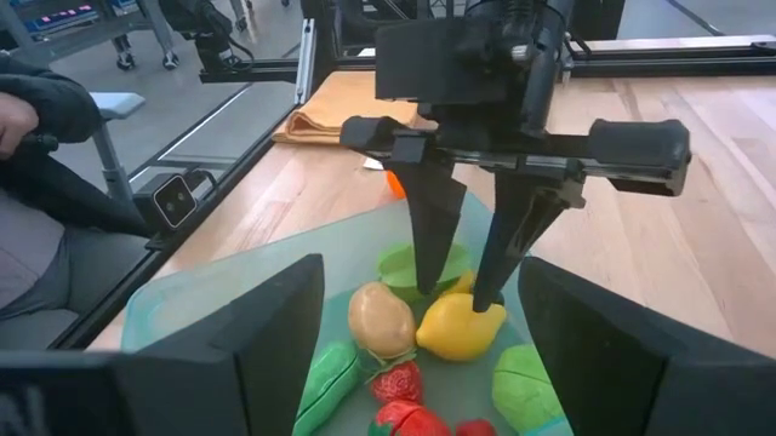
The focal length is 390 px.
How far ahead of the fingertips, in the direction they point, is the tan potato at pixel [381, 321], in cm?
12.3 centimetres forward.
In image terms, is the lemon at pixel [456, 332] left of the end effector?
No
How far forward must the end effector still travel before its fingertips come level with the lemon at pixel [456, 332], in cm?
10.9 centimetres or so.
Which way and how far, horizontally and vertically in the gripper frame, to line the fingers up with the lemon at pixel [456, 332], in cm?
Shift 3.3 centimetres to the right and 10.1 centimetres down.
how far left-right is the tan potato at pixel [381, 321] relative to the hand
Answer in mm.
15 millimetres to the left, more or less.
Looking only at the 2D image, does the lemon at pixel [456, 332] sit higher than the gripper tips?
No.
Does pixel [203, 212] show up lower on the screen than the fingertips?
No.
